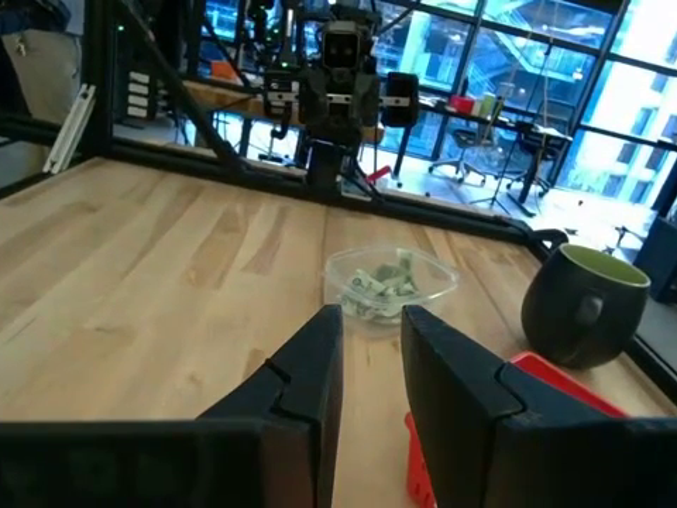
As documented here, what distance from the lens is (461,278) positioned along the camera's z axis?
606mm

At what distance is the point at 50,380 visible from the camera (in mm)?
301

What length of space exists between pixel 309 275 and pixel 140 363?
220 mm

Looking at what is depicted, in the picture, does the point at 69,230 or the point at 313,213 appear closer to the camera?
the point at 69,230

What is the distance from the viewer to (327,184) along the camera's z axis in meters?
0.75

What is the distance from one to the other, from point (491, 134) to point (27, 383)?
14.768 feet

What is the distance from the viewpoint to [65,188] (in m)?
0.59

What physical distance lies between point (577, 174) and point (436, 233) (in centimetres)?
447.5

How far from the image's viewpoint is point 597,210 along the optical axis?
4.55 m

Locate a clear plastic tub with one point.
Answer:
(375, 282)

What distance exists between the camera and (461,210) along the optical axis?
2.781 feet

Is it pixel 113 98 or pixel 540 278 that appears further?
pixel 113 98

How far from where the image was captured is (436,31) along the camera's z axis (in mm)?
4258

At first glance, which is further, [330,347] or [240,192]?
[240,192]

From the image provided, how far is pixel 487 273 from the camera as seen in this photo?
640 mm

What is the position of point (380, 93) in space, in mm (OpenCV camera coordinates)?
(50, -192, 551)

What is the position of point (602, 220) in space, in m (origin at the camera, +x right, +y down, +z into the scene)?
(2.521, -0.316, 4.353)
